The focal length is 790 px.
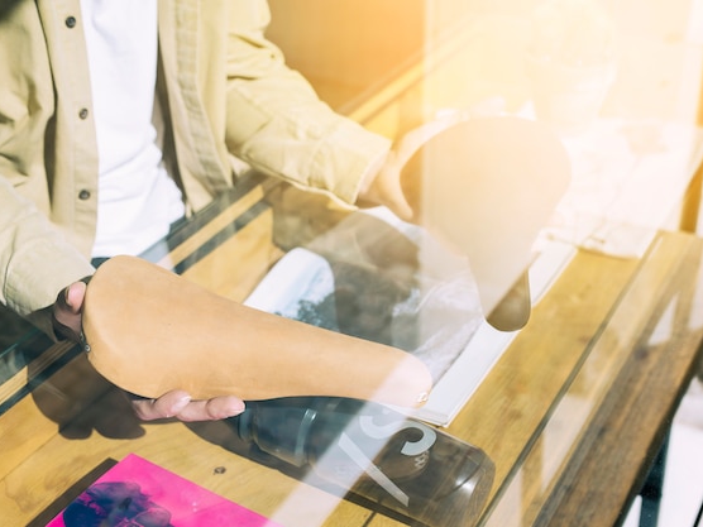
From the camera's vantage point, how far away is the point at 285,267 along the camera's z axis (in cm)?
79

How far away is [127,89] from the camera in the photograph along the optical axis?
0.88m

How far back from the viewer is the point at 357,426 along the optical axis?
22.8 inches

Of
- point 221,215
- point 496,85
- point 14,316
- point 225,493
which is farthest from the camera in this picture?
point 496,85

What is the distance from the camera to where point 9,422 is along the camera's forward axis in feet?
2.06

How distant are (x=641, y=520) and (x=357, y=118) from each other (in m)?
0.61

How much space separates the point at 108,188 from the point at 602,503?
0.61 m

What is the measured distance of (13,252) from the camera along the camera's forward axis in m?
0.71

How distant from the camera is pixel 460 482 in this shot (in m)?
0.58

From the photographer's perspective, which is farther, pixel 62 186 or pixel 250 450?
pixel 62 186

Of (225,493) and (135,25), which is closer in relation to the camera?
(225,493)

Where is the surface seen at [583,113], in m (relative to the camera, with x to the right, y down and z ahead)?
(0.32, -0.21, 1.08)

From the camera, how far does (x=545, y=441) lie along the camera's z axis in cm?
65

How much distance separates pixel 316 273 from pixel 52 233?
25cm

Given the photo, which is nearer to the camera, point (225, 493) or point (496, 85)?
point (225, 493)

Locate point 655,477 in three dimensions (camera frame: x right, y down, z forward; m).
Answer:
(0.26, 0.18, 0.67)

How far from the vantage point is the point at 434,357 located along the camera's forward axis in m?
0.68

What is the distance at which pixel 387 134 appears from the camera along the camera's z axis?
3.13 ft

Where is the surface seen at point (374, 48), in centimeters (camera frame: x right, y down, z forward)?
(6, -53, 195)

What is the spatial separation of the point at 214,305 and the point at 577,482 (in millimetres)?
330

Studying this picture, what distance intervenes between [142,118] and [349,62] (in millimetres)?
956

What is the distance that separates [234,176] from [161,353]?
44 cm

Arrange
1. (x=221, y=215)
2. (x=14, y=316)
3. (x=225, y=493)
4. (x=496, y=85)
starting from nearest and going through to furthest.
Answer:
1. (x=225, y=493)
2. (x=14, y=316)
3. (x=221, y=215)
4. (x=496, y=85)
